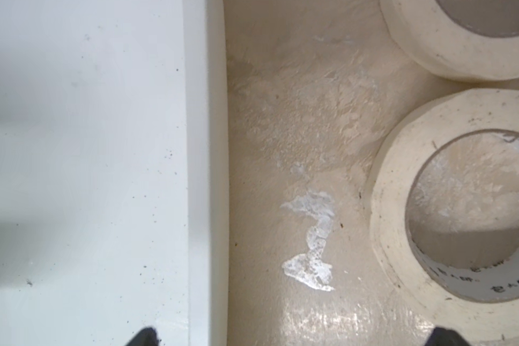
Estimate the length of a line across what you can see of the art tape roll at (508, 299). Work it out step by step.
Real span ~ 11.6 cm
Edge pixels: (473, 89), (515, 336)
Span in the image = sqrt((515 - 473)**2 + (336 - 89)**2) = 251 px
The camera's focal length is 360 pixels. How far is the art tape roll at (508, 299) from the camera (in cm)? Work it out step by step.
Depth = focal length * real span / span in the image = 360 * 11.6 / 251 = 16.6 cm
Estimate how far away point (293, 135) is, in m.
0.23
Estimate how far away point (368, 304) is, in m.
0.23
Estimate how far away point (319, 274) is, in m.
0.23
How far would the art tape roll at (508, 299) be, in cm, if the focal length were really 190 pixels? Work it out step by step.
Depth = focal length * real span / span in the image = 190 * 11.6 / 251 = 8.8 cm
